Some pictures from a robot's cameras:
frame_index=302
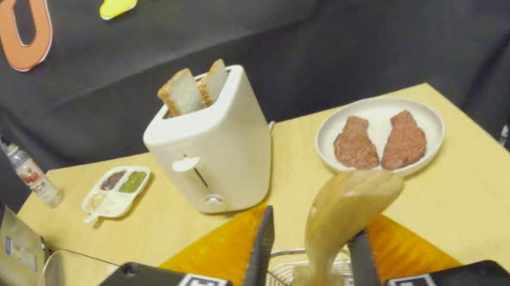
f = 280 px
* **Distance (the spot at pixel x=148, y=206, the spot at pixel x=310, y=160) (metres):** 0.300
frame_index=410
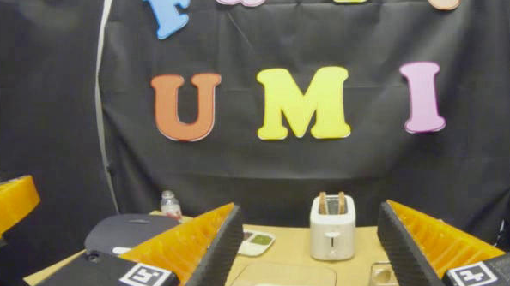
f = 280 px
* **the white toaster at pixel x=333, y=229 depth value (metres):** 0.684
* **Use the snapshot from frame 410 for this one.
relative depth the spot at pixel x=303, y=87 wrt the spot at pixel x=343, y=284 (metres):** 0.452
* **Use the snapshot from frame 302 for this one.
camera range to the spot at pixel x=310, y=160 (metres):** 0.421
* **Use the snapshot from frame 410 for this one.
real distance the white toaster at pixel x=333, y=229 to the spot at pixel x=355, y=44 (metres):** 0.800
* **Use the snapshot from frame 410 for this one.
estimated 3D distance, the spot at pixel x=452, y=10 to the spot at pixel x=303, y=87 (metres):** 0.824
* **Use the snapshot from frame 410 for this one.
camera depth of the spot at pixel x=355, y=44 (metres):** 0.986
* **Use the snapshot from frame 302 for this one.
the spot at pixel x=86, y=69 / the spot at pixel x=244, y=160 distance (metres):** 0.567
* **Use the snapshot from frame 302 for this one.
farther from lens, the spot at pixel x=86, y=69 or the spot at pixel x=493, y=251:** spot at pixel x=86, y=69
